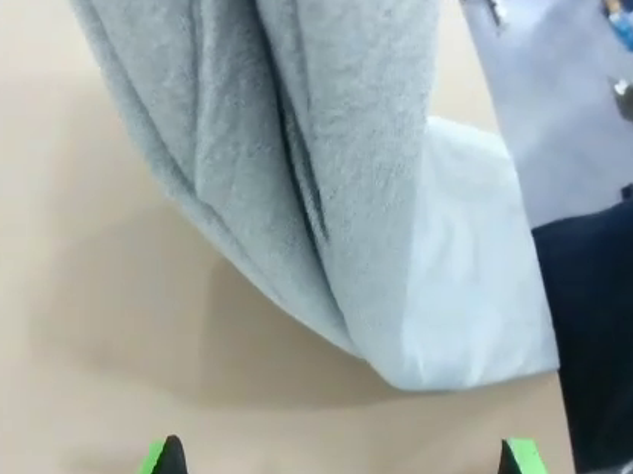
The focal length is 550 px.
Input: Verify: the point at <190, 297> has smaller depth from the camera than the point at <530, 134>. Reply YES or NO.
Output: YES
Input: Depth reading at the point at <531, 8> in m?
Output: 2.333m
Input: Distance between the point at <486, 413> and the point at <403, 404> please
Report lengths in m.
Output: 0.090m
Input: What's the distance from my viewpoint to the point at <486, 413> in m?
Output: 0.480m
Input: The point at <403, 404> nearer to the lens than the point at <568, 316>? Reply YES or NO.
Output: YES
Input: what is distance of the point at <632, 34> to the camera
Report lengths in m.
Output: 2.587m
